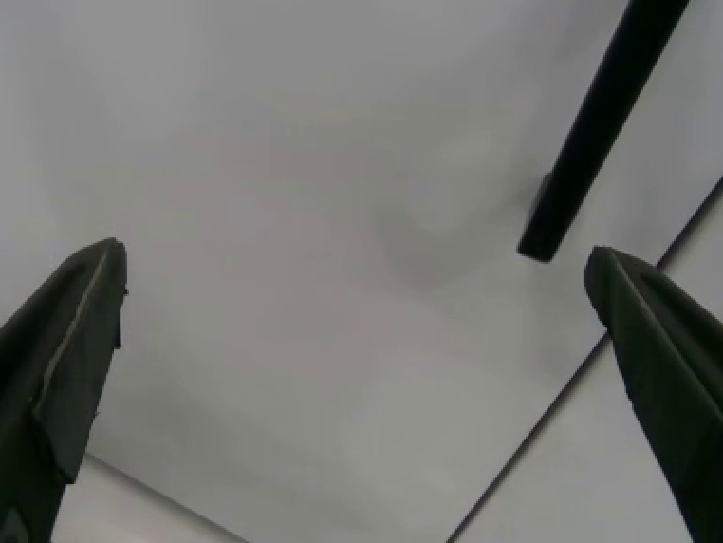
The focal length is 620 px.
spatial distance the point at (281, 416) to the point at (333, 92) (mm) = 255
the point at (222, 477) depth beyond the point at (29, 10) (mm) = 274
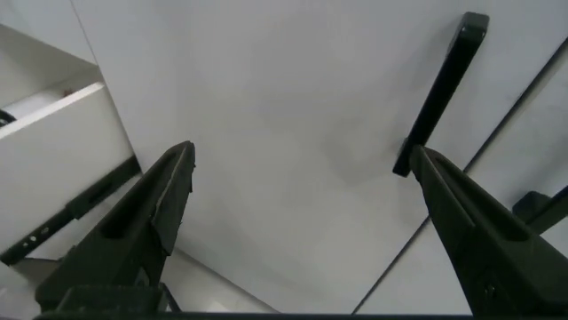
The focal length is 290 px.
spatial distance the point at (214, 30) to the point at (158, 120) (mm) = 189
